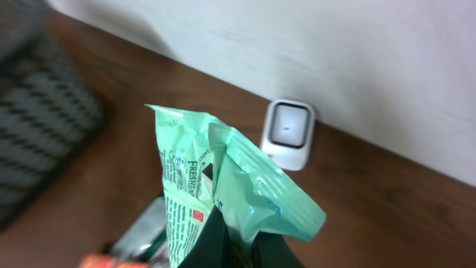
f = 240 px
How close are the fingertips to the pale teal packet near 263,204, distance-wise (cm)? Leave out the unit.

2.0

